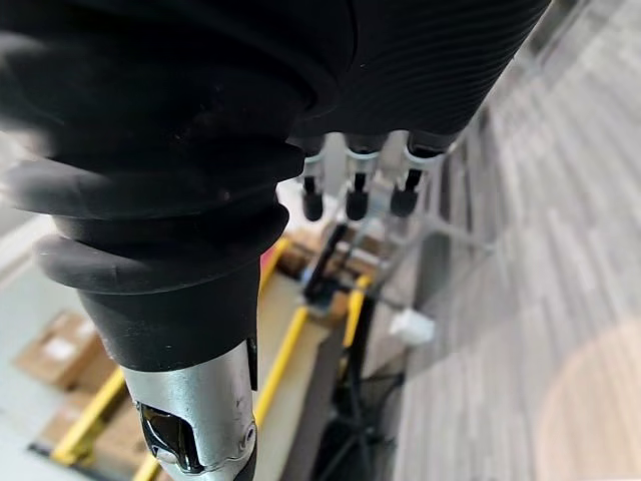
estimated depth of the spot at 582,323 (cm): 74
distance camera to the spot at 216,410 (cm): 9
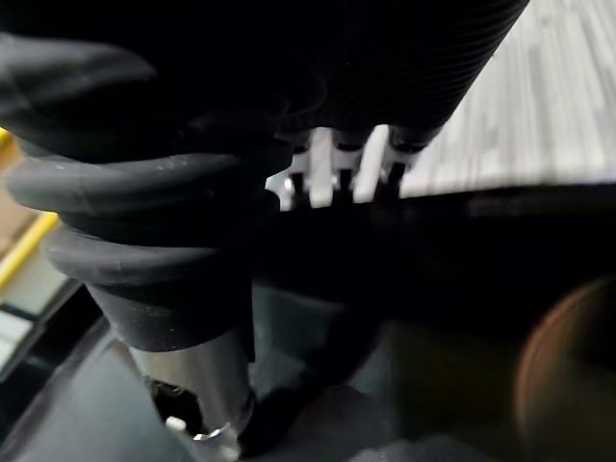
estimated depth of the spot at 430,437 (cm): 13
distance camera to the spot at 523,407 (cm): 12
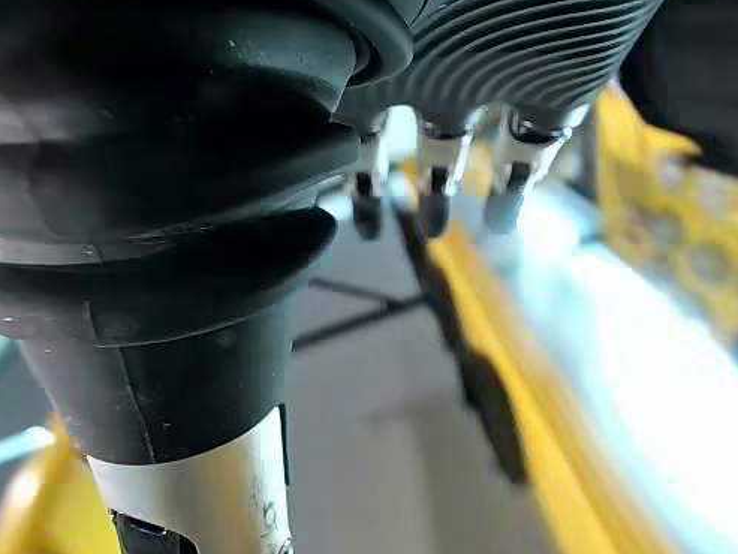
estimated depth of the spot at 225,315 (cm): 6
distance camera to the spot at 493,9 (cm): 8
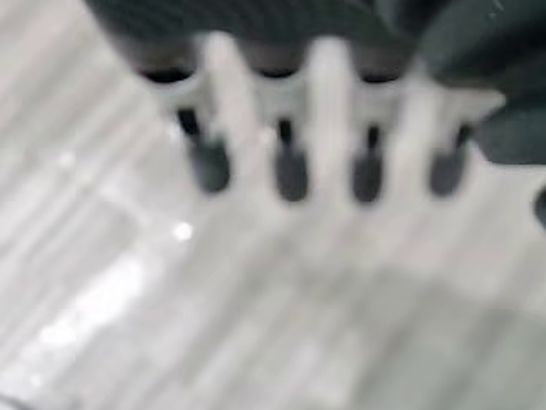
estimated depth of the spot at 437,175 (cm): 16
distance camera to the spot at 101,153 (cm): 71
